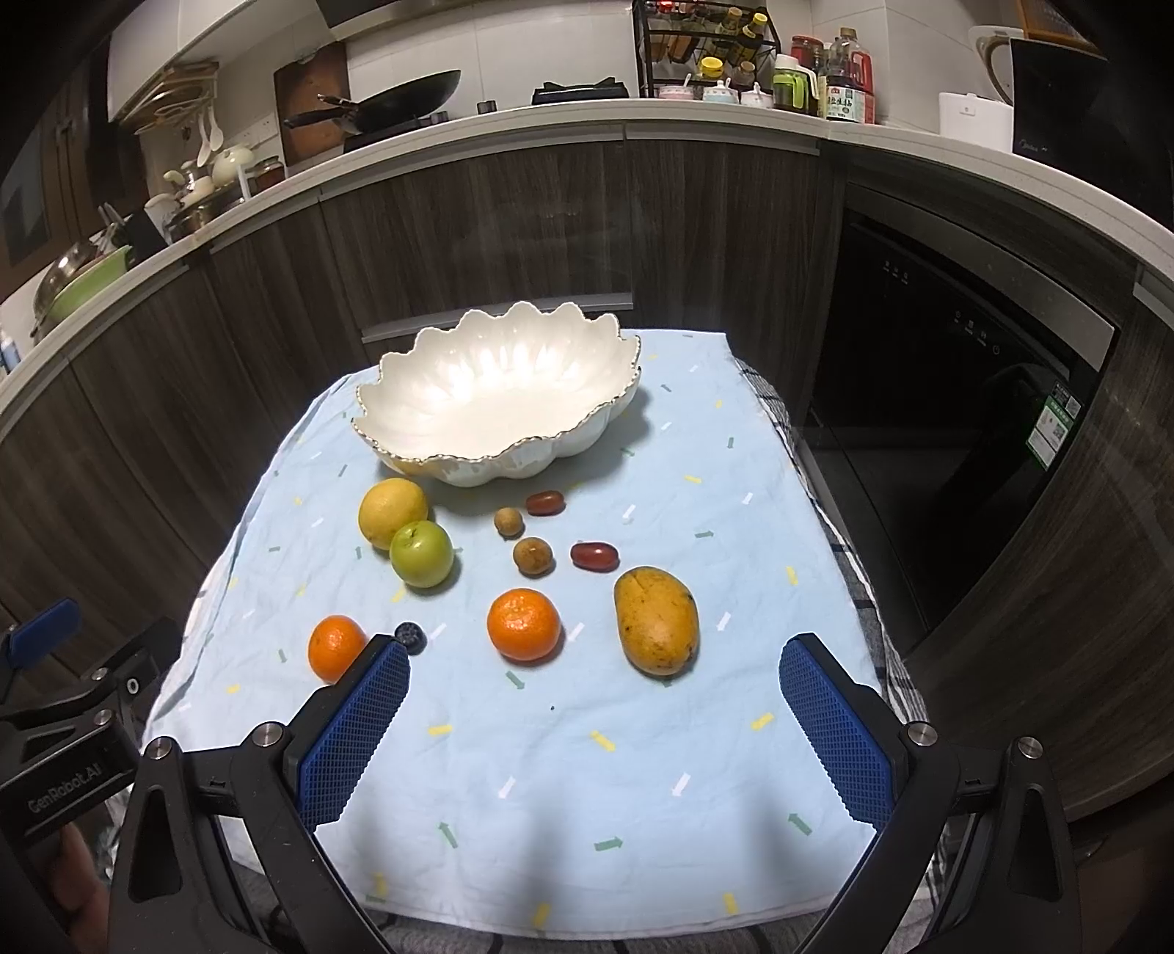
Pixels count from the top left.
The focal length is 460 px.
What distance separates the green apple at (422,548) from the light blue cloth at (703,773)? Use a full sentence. The green apple at (422,548) and the light blue cloth at (703,773) are 22.8 cm apart.
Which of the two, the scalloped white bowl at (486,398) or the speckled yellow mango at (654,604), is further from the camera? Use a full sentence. In terms of distance to the camera, between the scalloped white bowl at (486,398) and the speckled yellow mango at (654,604) the larger belongs to the scalloped white bowl.
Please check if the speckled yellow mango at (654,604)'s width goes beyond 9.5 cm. No
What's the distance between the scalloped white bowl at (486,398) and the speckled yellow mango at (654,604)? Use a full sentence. distance from the scalloped white bowl at (486,398) to the speckled yellow mango at (654,604) is roughly 31.9 cm
